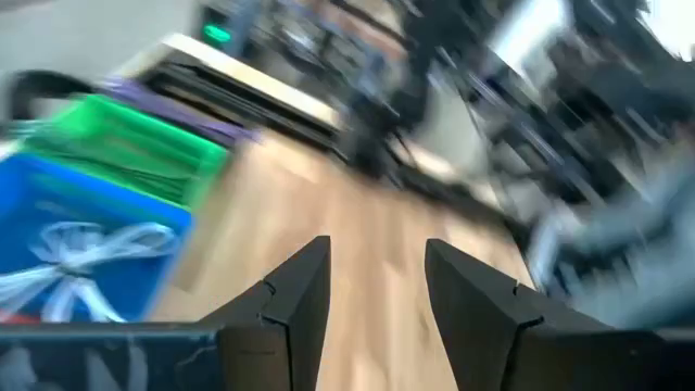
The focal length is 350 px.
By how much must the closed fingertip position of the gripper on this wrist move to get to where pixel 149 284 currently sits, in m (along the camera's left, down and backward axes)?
(0.183, 0.054, -0.192)

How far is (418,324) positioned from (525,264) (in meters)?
0.360

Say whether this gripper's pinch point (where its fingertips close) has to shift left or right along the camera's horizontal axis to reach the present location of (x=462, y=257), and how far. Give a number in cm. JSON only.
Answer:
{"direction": "right", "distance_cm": 1.8}

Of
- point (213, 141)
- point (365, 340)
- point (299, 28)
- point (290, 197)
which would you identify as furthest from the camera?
point (299, 28)

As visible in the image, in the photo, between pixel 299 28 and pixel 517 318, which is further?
pixel 299 28

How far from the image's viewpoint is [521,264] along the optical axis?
2.251 feet

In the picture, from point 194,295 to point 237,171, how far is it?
0.656 feet

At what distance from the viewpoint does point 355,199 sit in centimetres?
57.1

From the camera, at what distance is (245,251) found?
0.400 m

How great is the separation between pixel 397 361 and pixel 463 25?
0.464m

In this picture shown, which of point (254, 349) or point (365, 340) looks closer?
point (254, 349)

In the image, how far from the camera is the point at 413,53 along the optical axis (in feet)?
1.809

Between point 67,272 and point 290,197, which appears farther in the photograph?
point 290,197

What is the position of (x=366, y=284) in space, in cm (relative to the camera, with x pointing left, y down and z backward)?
(-2.1, 10.9, -45.3)

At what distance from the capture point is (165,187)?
0.381 m

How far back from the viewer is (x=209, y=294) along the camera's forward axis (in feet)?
1.124

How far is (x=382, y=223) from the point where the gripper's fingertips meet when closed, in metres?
0.455

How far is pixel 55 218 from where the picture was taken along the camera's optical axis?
0.315m

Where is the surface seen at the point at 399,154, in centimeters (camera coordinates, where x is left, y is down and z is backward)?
(-9.7, -8.8, -69.6)

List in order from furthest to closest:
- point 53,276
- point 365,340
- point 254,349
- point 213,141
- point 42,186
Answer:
point 213,141 > point 365,340 > point 42,186 > point 53,276 > point 254,349

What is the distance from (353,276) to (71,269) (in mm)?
291

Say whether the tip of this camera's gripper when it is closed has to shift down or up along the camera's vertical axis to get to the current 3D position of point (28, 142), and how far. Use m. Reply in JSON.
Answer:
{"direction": "up", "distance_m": 0.067}

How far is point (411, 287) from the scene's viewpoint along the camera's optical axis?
489 mm

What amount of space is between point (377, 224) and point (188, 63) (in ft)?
1.351

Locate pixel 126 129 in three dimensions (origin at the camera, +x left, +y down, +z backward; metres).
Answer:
(0.259, -0.080, -0.404)

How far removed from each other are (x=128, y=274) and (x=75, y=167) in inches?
4.15

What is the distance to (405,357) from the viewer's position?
0.401m
